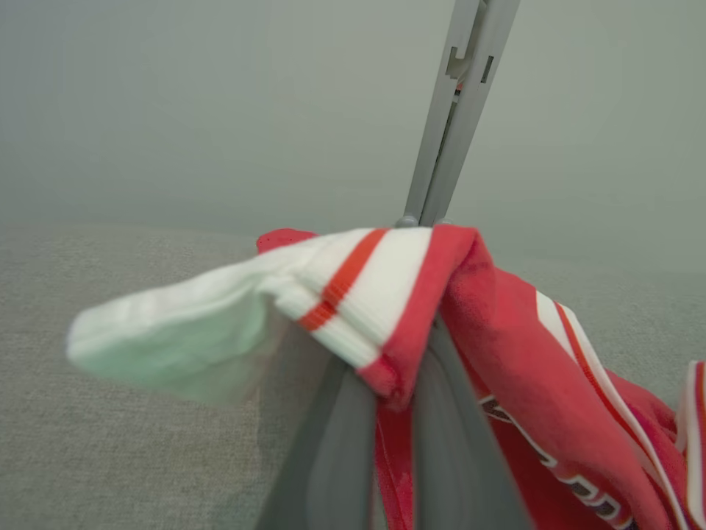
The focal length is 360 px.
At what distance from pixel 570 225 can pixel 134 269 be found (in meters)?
0.669

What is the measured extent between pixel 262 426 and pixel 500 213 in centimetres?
54.9

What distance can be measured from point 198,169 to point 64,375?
410 millimetres

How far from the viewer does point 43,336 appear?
206 millimetres

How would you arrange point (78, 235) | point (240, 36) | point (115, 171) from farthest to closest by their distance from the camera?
point (115, 171) > point (240, 36) > point (78, 235)

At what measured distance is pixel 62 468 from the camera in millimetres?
158

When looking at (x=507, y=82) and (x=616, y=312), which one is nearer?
(x=616, y=312)

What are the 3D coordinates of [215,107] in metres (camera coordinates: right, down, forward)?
(-0.183, -0.212, 0.485)

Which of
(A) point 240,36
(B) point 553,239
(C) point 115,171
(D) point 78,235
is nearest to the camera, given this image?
(D) point 78,235

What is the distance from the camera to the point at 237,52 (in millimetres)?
443

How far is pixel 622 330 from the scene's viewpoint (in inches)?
10.56

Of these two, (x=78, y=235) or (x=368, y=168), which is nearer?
(x=78, y=235)

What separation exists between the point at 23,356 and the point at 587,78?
2.135ft

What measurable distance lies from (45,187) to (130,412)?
542 mm

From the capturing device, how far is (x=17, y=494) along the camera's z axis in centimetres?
14.9

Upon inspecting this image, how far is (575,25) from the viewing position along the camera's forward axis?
0.424 meters

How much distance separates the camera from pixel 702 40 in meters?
0.429

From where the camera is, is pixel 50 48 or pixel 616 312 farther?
pixel 50 48

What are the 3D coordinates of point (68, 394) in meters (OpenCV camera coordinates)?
(-0.138, 0.063, 0.183)

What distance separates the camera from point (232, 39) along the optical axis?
0.434 metres

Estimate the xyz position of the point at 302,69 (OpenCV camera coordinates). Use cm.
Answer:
(-6.4, -25.2, 45.6)

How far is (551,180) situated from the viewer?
1.861 ft

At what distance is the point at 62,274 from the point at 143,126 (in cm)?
33.3
